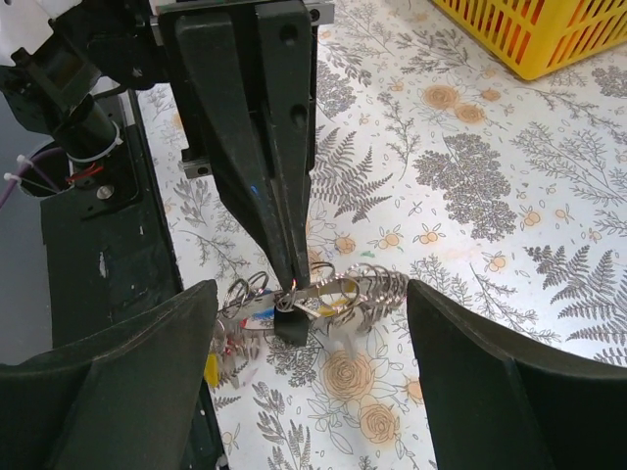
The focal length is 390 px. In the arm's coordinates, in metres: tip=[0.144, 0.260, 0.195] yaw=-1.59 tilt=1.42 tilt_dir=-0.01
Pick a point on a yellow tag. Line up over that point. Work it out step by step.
Yellow tag: at (212, 377)
Where the gripper would land: (339, 382)
Offset right in the picture ≈ -0.102 m
Offset up in the picture ≈ 0.004 m
Picture right, in the arm's axes = (cos(yaw), sin(yaw)) = (cos(-1.59), sin(-1.59)) = (-0.019, -1.000)
Picture up, in the arm's axes = (-sin(yaw), cos(yaw)) = (1.000, -0.019)
Move = offset right * picture right + offset up * picture up = -0.102 * (-0.019, -1.000) + 0.004 * (1.000, -0.019) = (0.006, 0.102) m
Target = tip + move = (0.144, 0.260) + (0.006, 0.102) = (0.150, 0.362) m
Length of the move = sqrt(0.006^2 + 0.102^2) = 0.102 m
Lined up before moving (within 0.02 m)? 0.102 >= 0.02, so no
